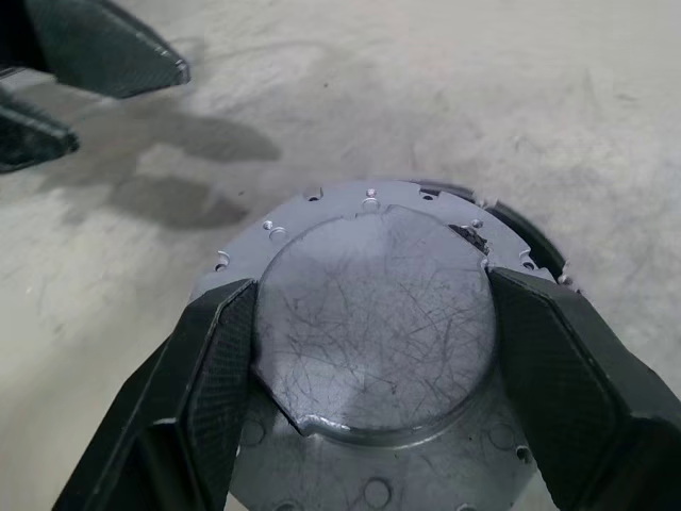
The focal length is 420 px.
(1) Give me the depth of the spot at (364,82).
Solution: Roughly 21.1 cm.
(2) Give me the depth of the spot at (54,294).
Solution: Roughly 16.1 cm.
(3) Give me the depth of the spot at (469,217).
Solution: Roughly 11.6 cm.
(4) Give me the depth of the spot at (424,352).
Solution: Roughly 8.9 cm.
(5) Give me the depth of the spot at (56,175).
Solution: Roughly 20.2 cm.
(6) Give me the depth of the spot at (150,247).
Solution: Roughly 16.7 cm.
